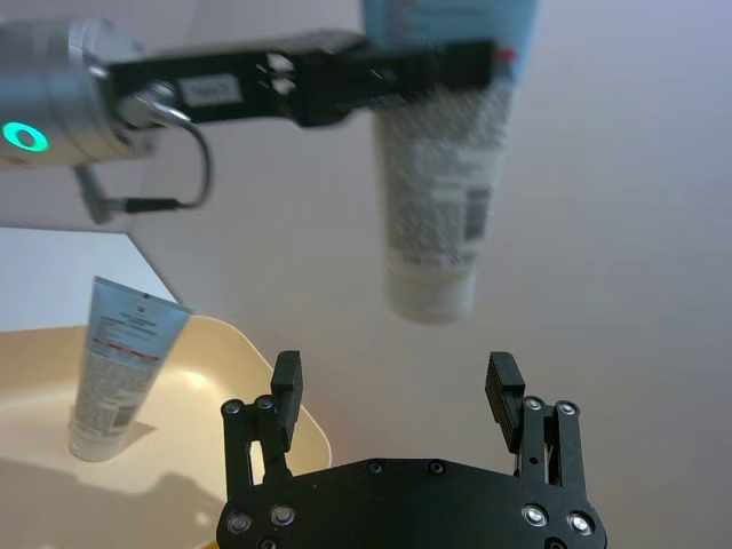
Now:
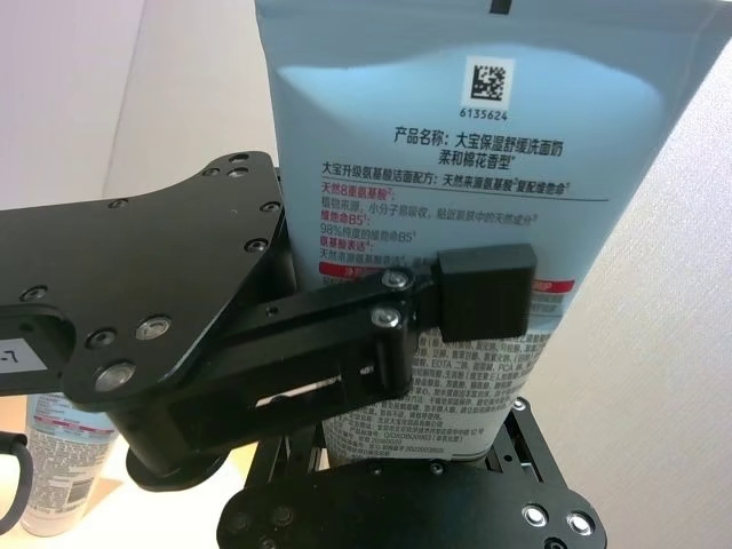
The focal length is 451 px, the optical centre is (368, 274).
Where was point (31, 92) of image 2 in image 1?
hidden
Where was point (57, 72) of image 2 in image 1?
hidden
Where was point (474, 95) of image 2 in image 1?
out of view
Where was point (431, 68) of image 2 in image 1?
out of view
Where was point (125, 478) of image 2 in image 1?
[157, 424]
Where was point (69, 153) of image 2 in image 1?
hidden
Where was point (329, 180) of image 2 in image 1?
out of view
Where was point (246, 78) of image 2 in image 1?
hidden
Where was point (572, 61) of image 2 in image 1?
out of view
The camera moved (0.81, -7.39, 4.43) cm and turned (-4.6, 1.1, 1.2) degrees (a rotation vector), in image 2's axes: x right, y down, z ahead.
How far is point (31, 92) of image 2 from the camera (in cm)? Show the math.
Match in image 1: hidden, so can't triangulate
Depth by eye ≈ 55.5 cm
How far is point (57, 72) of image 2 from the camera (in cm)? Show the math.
Match in image 1: hidden, so can't triangulate
Depth by eye ≈ 56.1 cm
